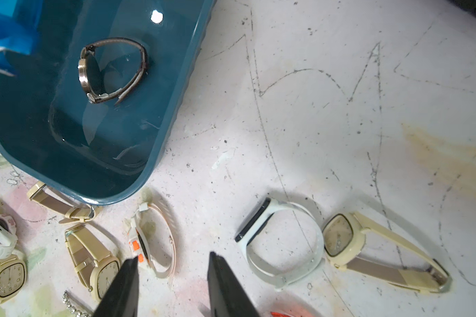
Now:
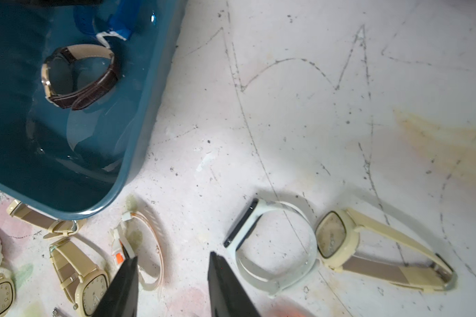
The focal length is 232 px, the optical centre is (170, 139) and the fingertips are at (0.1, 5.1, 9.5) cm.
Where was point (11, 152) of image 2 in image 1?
[34, 138]
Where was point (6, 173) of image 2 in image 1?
[32, 157]
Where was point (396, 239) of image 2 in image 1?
[399, 242]
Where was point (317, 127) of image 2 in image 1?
[330, 134]
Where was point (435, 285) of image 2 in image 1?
[431, 288]
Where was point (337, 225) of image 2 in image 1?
[344, 227]
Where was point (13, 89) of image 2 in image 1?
[39, 78]
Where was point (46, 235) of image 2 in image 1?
[62, 220]
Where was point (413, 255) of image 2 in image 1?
[412, 260]
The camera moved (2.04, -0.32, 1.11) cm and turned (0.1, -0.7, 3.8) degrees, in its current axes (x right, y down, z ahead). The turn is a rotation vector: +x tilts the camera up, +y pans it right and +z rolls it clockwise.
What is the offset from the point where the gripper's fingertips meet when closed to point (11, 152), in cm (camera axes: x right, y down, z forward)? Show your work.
In image 1: (34, 138)
Lens distortion: small
Corrected for the turn = (34, 138) rotated by (-0.1, 0.7, -3.8) degrees = (38, 147)
Disparity in x = 38 − 11 = 27 px
Pixels from centre = 38 − 170 = -132 px
Depth = (focal length × move right − pixels from centre × move ahead) ÷ disparity = (232 × 2.04 − (-132) × 1.11) ÷ 27 = (473.28 − (-146.52)) ÷ 27 = 619.8 ÷ 27 = 23.0 cm
Right of the camera ≈ -15.9 cm
Down from the camera ≈ 1.2 cm
From the fingertips = (right, down, depth) − fingertips = (-15.9, 1.2, 23.0) − (0.1, 5.1, 9.5) = (-16.0, -3.9, 13.5) cm
Between the fingers? no
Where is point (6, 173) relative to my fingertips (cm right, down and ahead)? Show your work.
In image 1: (32, 157)
Lens distortion: small
Corrected for the turn = (32, 157) rotated by (-0.1, 0.7, -3.8) degrees = (37, 166)
Disparity in x = 37 − 6 = 31 px
Pixels from centre = 37 − 170 = -133 px
Depth = (focal length × move right − pixels from centre × move ahead) ÷ disparity = (232 × 2.04 − (-133) × 1.11) ÷ 31 = (473.28 − (-147.63)) ÷ 31 = 620.91 ÷ 31 = 20.0 cm
Right of the camera = (x − centre x) × depth ÷ focal length = (6 − 170) × 20.0 ÷ 232 = -14.1 cm
Down from the camera = (y − centre y) × depth ÷ focal length = (173 − 139) × 20.0 ÷ 232 = 2.9 cm
From the fingertips = (right, down, depth) − fingertips = (-14.1, 2.9, 20.0) − (0.1, 5.1, 9.5) = (-14.2, -2.2, 10.5) cm
Between the fingers? no
